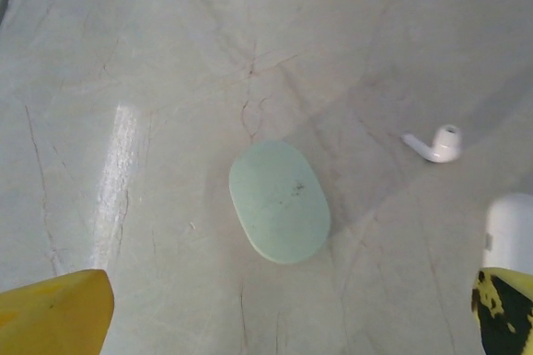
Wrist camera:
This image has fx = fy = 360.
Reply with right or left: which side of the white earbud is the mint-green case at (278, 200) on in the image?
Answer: left
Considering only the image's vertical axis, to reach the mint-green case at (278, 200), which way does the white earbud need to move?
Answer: down
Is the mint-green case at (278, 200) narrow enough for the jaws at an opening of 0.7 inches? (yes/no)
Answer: no
